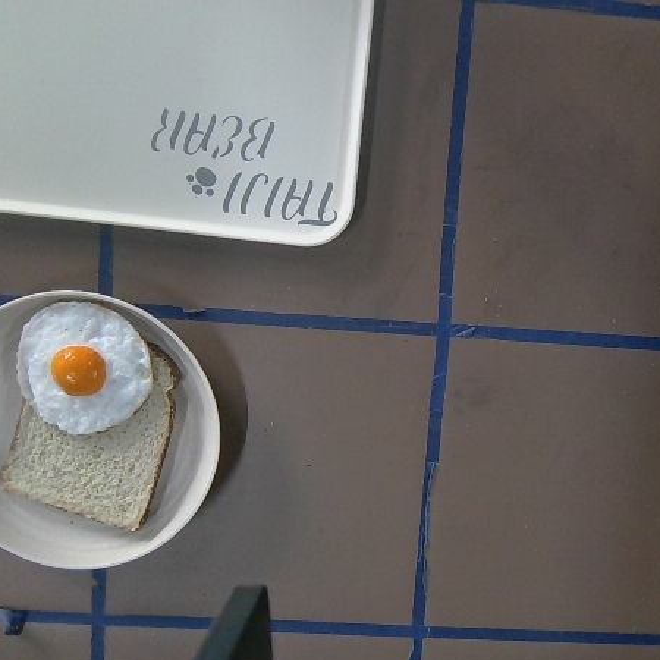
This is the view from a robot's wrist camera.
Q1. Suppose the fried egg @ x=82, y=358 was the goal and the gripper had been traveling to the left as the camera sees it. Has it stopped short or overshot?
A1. stopped short

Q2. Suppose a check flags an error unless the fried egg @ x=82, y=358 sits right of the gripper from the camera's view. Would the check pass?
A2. no

